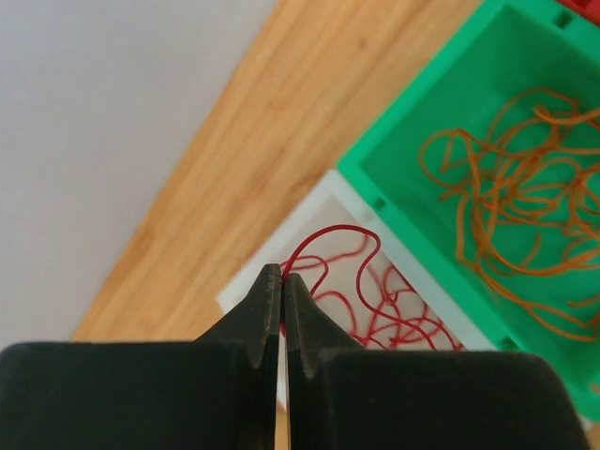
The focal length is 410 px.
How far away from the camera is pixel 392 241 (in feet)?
0.688

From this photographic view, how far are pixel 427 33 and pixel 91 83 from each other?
0.807 ft

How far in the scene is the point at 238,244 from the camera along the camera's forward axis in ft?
1.199

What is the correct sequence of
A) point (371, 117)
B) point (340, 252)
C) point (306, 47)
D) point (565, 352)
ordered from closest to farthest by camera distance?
1. point (565, 352)
2. point (340, 252)
3. point (371, 117)
4. point (306, 47)

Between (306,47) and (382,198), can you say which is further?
(306,47)

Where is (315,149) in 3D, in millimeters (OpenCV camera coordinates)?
(12, -60, 327)

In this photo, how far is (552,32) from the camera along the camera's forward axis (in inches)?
6.98

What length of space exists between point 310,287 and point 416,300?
0.250 ft

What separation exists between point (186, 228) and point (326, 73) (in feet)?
0.652

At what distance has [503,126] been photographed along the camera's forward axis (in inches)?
9.88

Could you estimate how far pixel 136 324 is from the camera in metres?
0.437

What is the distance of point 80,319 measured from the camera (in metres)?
0.493

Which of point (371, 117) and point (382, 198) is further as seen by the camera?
point (371, 117)

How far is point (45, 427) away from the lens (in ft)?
0.097

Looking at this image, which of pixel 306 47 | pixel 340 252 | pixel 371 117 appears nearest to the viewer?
pixel 340 252

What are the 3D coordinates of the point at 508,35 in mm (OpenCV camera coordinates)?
(102, -93, 200)

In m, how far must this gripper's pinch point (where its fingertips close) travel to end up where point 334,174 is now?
0.097

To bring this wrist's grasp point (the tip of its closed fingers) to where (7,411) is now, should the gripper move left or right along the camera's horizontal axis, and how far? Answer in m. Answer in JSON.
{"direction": "left", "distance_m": 0.017}

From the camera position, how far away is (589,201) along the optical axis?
226 mm

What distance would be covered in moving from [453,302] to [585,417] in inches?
3.40

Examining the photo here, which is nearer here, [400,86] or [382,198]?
[382,198]

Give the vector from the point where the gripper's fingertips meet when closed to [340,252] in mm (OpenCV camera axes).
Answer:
(34, -1, 132)

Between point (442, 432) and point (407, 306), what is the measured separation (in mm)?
250

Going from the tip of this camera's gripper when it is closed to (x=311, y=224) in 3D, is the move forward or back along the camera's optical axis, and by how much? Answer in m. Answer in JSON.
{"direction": "forward", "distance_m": 0.094}

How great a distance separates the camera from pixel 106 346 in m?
0.034

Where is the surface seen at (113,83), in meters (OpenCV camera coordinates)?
(-0.145, -0.109, 0.308)

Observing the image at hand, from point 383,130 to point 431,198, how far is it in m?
0.073
